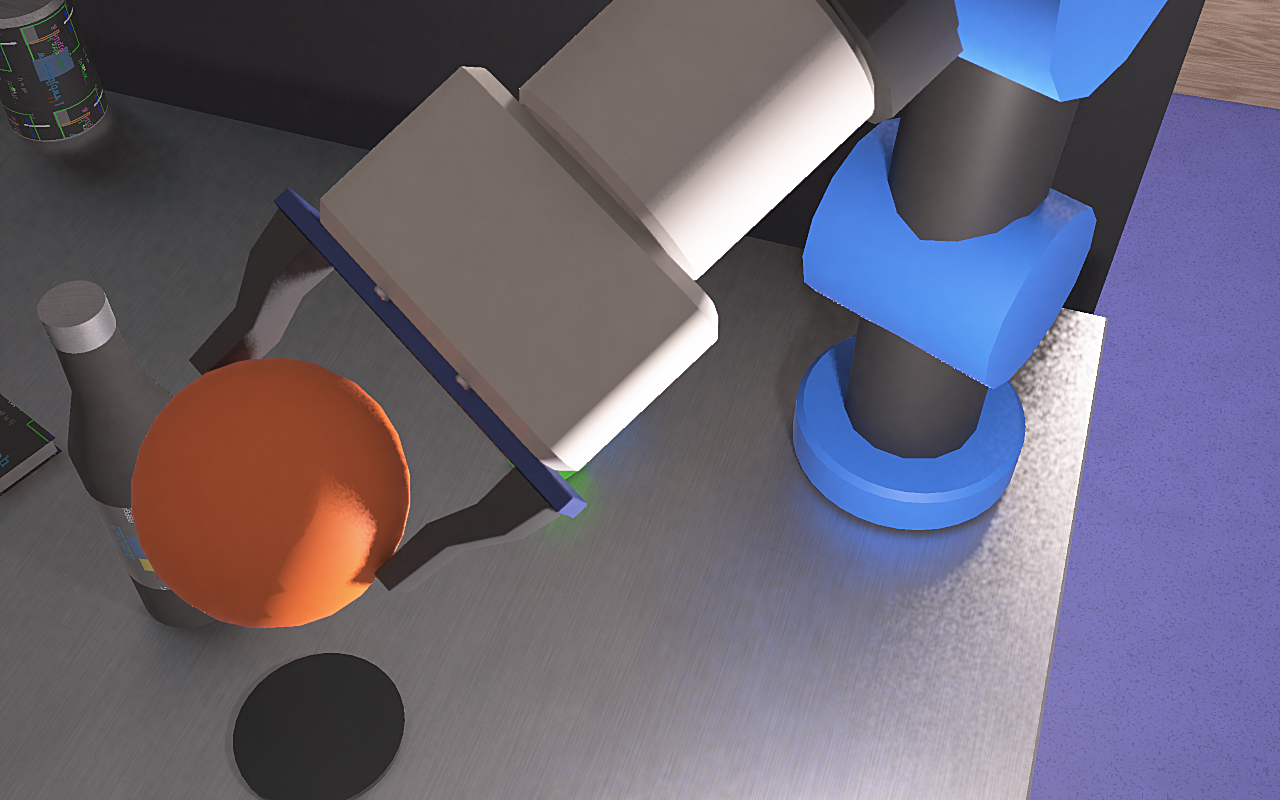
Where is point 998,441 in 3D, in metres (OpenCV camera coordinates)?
(0.214, 0.025, 0.829)

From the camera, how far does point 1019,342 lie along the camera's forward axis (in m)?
0.732

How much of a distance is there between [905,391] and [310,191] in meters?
0.489

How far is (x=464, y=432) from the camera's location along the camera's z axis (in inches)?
34.58

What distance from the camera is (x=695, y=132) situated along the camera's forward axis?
355 mm

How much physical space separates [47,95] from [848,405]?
0.640m

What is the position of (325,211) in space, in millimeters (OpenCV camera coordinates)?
(-86, -52, 380)

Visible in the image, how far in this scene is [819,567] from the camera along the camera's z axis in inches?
31.98

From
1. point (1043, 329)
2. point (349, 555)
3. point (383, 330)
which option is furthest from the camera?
point (383, 330)

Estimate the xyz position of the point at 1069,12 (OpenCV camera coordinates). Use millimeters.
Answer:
(108, -98, 350)

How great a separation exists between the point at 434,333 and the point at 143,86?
111.7 centimetres

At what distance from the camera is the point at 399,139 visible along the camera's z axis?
1.245 feet

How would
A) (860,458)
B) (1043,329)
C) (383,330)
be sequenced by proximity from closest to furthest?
(1043,329), (860,458), (383,330)

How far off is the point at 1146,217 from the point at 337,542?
201.8 cm

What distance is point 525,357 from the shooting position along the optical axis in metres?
0.365

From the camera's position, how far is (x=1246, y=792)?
5.046ft

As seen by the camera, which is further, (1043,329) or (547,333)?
(1043,329)

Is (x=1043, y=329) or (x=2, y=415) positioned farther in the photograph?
(x=2, y=415)

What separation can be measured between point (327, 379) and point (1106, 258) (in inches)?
35.40

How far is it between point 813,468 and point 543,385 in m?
0.494

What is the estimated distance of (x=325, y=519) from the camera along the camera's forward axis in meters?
0.353

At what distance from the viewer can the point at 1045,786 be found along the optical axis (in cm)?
154.3

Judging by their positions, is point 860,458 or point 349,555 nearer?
point 349,555
